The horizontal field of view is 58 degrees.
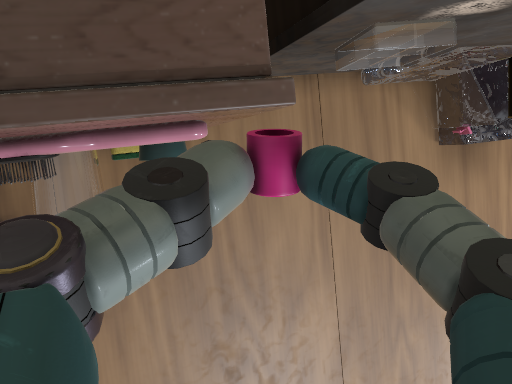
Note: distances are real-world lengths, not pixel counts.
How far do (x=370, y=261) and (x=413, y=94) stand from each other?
0.331 metres

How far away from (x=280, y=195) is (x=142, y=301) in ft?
2.013

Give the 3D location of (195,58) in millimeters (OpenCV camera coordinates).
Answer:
(-45, -99, 340)

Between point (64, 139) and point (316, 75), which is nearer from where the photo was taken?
point (64, 139)

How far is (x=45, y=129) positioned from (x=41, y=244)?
0.245 metres

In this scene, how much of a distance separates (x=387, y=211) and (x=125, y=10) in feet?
0.818

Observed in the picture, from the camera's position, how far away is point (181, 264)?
6.73 inches

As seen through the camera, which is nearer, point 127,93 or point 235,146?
point 235,146

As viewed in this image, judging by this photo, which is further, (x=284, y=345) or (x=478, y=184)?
(x=478, y=184)

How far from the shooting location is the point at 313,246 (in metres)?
0.839

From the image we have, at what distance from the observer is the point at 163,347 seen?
76.7cm

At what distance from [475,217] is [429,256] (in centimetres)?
2.3

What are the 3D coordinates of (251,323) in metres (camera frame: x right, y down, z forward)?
(-0.008, 0.233, 0.813)

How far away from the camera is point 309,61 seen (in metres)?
0.663

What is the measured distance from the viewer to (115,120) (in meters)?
0.323

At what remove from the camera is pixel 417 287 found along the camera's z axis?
0.918 metres

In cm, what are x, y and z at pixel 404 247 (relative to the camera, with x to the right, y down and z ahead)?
(5.0, 1.9, 15.4)

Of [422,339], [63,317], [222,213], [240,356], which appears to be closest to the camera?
[63,317]

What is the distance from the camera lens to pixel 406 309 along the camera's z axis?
0.914m

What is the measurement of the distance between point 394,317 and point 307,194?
0.795 metres

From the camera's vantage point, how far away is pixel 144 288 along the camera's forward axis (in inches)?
29.50

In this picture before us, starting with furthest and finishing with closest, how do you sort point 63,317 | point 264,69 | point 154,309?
point 154,309, point 264,69, point 63,317

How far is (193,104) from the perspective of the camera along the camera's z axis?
33.0 cm
